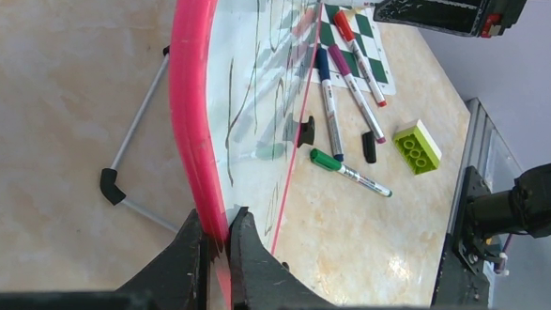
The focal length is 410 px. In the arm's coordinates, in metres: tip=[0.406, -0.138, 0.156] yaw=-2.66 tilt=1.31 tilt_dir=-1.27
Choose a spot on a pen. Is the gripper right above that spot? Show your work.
Pen: pixel (323, 66)
Going straight down, the gripper lands at: (92, 269)
Offset right in the image ≈ 0.247 m
Offset up in the image ≈ 0.261 m
Image right, in the arm's axes = (cos(yaw), sin(yaw)) = (cos(-2.66), sin(-2.66)) = (-0.886, -0.463)
Image up, in the arm's axes = (-sin(yaw), cos(yaw)) = (0.463, -0.886)
Move = offset right · image right + offset up · image up = 0.247 · (-0.886, -0.463) + 0.261 · (0.463, -0.886) = (-0.098, -0.346) m
New position = tip + move = (0.406, -0.138) + (-0.098, -0.346) = (0.308, -0.484) m
Distance to move = √((-0.098)² + (-0.346)²) = 0.360 m
Lined up (within 0.02 m)? 0.360 ≥ 0.02, so no
